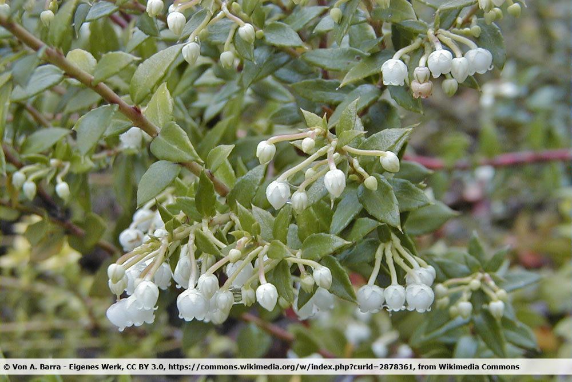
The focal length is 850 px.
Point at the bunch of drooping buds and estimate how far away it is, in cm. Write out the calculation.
Pixel: (319, 166)
Endpoints: (261, 163), (398, 158)
Apparent span = √((398 − 261)² + (163 − 158)²) = 137 px
True span ≈ 3.1 cm
Distance = focal length × true span ÷ apparent span = 850 × 3.1 ÷ 137 = 19.2 cm
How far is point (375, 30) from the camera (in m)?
0.226
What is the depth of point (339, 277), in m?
0.205
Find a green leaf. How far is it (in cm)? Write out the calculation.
Pixel: (152, 72)
Endpoints: (131, 98), (177, 44)
Apparent span = √((177 − 131)² + (98 − 44)²) = 71 px
True span ≈ 1.8 cm
Distance = focal length × true span ÷ apparent span = 850 × 1.8 ÷ 71 = 21.5 cm
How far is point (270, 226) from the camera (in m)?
0.207
